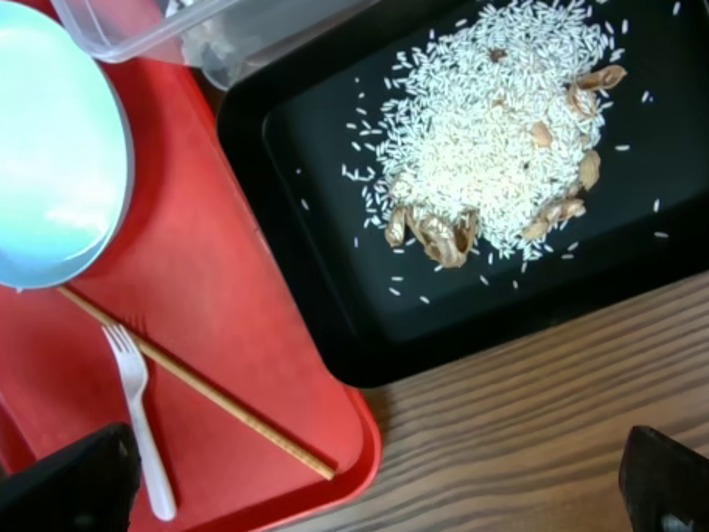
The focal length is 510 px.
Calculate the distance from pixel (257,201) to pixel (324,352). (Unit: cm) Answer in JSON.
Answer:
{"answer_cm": 9.7}
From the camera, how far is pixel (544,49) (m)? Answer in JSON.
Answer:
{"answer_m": 0.266}
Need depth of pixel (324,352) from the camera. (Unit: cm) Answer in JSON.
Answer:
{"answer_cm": 30.0}
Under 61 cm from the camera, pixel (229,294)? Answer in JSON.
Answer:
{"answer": true}
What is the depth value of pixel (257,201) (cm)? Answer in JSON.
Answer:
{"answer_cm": 29.9}
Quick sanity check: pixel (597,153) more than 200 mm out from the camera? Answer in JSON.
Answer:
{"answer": true}
